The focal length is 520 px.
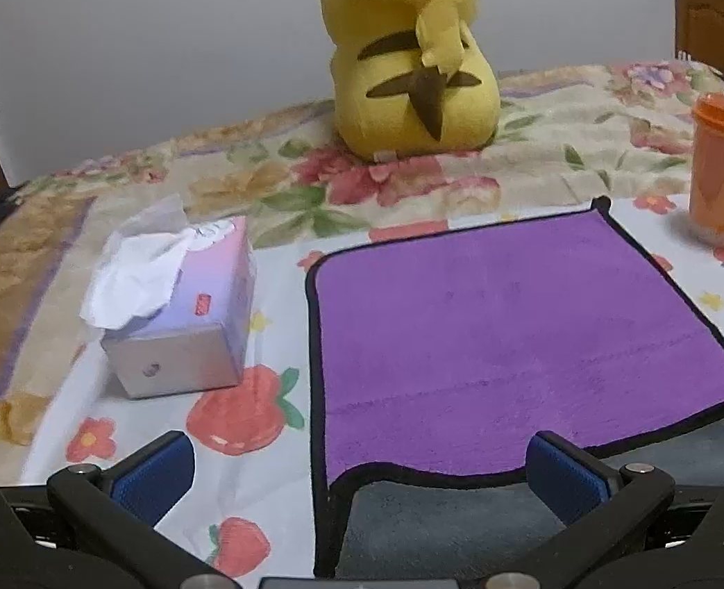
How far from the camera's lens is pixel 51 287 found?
49.3 cm

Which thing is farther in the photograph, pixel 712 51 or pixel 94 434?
pixel 712 51

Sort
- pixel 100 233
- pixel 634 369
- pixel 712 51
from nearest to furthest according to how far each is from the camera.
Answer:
pixel 634 369 < pixel 100 233 < pixel 712 51

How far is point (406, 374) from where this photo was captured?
12.47 inches

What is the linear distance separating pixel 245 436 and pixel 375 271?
0.583 feet

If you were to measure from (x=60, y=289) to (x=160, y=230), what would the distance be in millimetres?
202

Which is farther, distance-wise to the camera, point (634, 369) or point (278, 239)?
point (278, 239)

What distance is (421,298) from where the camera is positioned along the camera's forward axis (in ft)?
1.243

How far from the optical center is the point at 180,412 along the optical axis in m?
0.316

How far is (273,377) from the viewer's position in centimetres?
33.4

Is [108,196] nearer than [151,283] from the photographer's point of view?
No

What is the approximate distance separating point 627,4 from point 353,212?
157.2 cm

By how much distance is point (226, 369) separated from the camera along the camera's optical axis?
324 mm

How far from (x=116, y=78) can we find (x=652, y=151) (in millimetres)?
1493

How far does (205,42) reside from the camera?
54.46 inches

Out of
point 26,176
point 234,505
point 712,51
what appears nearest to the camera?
point 234,505

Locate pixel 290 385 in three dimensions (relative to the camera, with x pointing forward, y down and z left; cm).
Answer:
(32.5, 5.8, 4.6)

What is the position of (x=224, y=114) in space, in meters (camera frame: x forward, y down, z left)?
(1.528, -0.570, 0.434)

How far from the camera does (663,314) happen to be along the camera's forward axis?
1.068 feet

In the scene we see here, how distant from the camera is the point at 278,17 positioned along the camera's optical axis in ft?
4.503

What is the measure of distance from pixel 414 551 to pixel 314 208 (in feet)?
1.445

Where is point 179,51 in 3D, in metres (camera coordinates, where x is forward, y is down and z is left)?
(1.386, -0.749, 0.557)

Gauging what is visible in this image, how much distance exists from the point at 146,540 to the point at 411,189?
21.23 inches
